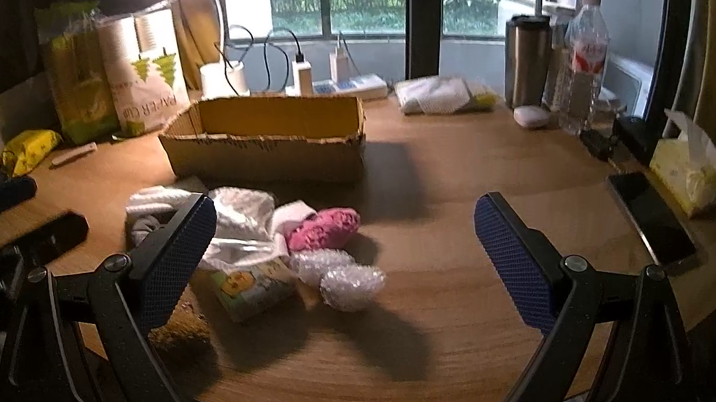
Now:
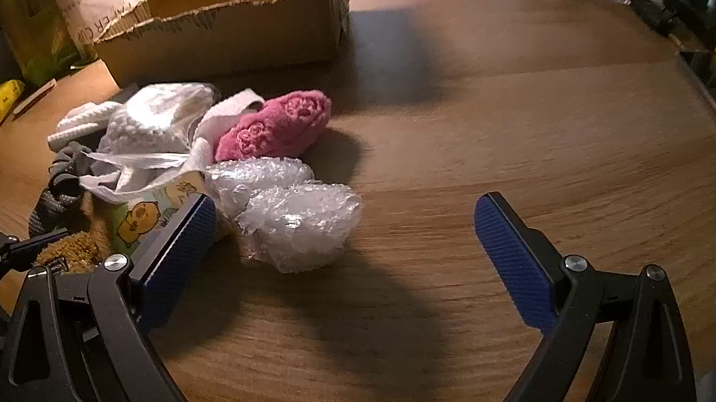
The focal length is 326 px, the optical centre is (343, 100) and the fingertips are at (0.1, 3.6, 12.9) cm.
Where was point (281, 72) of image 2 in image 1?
[313, 185]
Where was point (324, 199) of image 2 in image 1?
[368, 273]
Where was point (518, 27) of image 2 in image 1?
[489, 161]
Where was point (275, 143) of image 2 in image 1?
[329, 240]
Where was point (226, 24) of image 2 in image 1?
[282, 150]
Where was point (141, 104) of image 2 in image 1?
[226, 204]
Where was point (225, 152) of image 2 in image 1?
[298, 244]
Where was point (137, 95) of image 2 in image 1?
[217, 194]
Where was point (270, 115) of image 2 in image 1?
[326, 224]
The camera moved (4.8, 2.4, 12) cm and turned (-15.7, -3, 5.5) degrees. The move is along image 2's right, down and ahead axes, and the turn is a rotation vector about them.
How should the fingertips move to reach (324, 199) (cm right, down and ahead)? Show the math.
Same point in image 1: (368, 273)
Lens distortion: too large to triangulate
Estimated depth ≈ 12.3 cm
Right of the camera ≈ -0.7 cm
Down from the camera ≈ 3.9 cm
Offset = (right, down, depth) − fingertips = (-0.7, 3.9, 12.3) − (0.1, 3.6, 12.9) = (-0.8, 0.3, -0.6) cm
Would closing now pinch that exact spot? yes
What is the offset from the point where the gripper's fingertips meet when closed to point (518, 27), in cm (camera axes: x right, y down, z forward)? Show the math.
Same point in image 1: (489, 161)
Lens distortion: too large to triangulate
Estimated depth ≈ 27.4 cm
Right of the camera ≈ 16.7 cm
Down from the camera ≈ -7.0 cm
Offset = (right, down, depth) − fingertips = (16.7, -7.0, 27.4) − (0.1, 3.6, 12.9) = (16.6, -10.6, 14.5) cm
Would closing now pinch that exact spot? no
